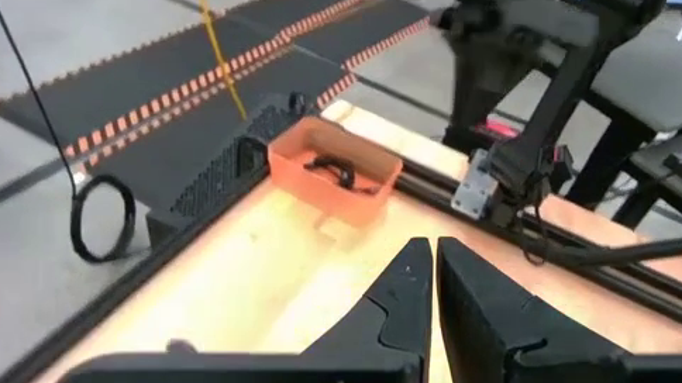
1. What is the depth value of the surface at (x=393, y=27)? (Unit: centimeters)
333.2 centimeters.
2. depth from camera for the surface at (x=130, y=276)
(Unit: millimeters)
562 millimeters.
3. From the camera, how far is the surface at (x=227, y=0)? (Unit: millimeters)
3160 millimeters.
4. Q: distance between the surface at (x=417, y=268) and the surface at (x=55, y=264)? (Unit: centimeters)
172.3 centimeters.
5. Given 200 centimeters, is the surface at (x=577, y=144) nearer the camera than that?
No.
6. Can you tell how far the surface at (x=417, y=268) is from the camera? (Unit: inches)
3.4 inches.
